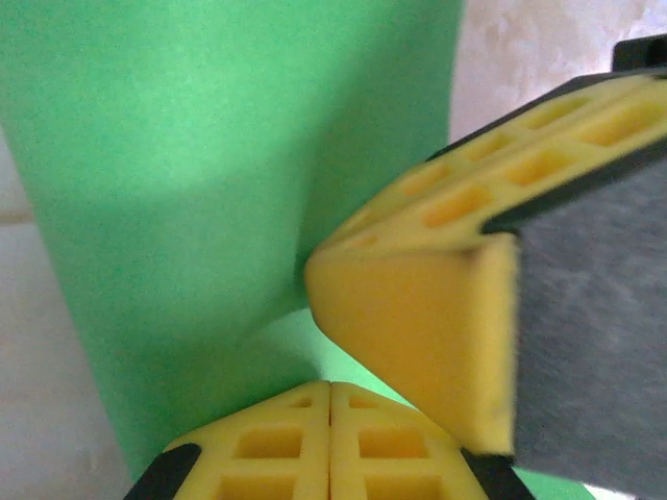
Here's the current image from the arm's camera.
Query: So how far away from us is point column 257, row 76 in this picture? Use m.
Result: 0.071 meters
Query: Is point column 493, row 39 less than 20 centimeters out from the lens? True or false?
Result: true
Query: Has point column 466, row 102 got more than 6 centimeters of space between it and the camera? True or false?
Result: true
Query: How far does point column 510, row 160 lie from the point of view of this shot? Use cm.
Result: 6.1 centimeters
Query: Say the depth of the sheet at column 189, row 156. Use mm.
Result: 64 millimeters
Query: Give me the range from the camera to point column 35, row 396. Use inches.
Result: 2.4 inches
